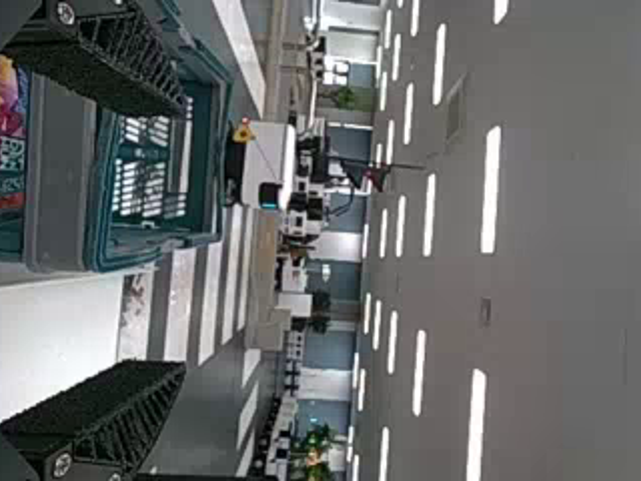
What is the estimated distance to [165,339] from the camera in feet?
10.143

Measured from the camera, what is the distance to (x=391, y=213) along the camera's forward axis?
1003.8 centimetres

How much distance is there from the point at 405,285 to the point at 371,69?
739.4 centimetres

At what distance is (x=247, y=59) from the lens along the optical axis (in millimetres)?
5015

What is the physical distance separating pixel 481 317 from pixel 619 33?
8.869 ft

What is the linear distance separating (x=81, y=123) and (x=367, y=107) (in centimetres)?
1295.6

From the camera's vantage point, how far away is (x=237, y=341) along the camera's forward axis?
19.482ft

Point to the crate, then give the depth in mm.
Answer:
[63, 171], 246 mm

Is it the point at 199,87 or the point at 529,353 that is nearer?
the point at 199,87

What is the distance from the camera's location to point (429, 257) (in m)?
6.452

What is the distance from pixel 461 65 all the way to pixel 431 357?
157.14 inches

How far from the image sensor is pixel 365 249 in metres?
12.551

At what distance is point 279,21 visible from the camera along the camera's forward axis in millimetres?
6612

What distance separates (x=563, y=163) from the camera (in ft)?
9.829

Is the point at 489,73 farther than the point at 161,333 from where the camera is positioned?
Yes

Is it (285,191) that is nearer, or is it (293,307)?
(285,191)

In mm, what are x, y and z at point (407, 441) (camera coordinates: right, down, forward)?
(1378, 3178, 6762)

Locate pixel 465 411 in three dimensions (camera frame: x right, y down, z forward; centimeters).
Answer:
(152.0, 179.4, 444.8)
